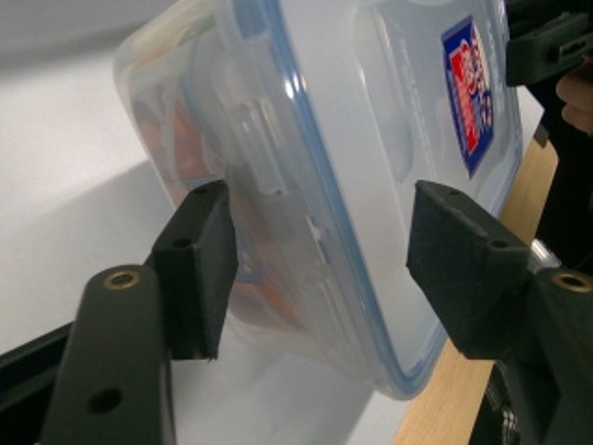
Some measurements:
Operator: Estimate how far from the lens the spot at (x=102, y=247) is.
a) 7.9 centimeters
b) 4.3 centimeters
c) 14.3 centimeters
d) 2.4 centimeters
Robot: c)
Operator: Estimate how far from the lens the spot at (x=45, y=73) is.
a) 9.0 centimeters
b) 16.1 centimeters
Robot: b)
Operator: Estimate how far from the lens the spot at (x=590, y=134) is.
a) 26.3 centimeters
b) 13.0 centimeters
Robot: a)
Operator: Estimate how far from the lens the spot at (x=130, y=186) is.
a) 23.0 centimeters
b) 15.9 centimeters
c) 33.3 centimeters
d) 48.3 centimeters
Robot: b)
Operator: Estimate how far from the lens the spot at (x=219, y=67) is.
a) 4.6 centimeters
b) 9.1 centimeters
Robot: b)
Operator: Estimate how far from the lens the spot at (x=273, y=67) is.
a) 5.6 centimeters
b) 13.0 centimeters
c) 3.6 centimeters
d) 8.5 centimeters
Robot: d)
